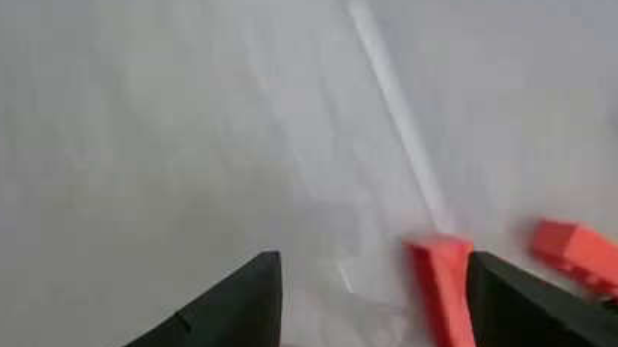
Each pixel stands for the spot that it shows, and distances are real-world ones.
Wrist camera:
Any idea how far the spot at (348, 262) is from the spot at (122, 9)? No need to be exact.
180 millimetres
Where along the depth axis is the spot at (32, 120), counting from the camera? No need to be exact.
257 millimetres
Give the depth of the spot at (283, 165) relative to the camera. No need to be exact.
267 millimetres
distance from camera to the spot at (396, 123)? No need to be exact.
273 millimetres
Give the depth of the spot at (348, 262) relative to the camera. No need to be exact.
269 millimetres
